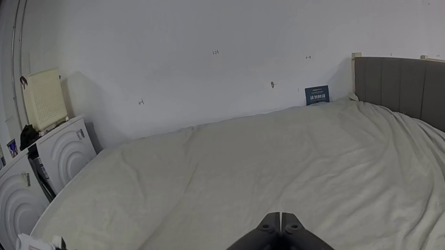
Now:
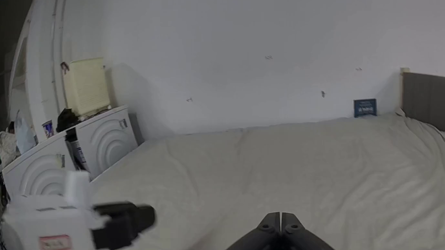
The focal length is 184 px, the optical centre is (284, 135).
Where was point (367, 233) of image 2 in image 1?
[307, 223]
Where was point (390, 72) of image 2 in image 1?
[342, 58]
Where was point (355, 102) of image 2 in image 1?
[307, 90]
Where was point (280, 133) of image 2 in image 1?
[229, 128]
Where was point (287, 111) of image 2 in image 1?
[237, 105]
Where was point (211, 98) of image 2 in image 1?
[161, 99]
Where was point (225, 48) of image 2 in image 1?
[172, 47]
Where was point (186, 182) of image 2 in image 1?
[136, 186]
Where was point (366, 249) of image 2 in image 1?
hidden
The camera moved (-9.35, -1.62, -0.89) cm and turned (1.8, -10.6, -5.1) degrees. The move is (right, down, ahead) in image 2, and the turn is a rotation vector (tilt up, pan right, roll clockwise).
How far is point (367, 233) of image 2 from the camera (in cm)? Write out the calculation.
Match in image 1: (307, 223)
Lens distortion: too large to triangulate
Estimated depth ≈ 35.9 cm
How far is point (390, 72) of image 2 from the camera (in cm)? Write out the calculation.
Match in image 1: (342, 58)
Lens distortion: too large to triangulate
Estimated depth ≈ 114.3 cm
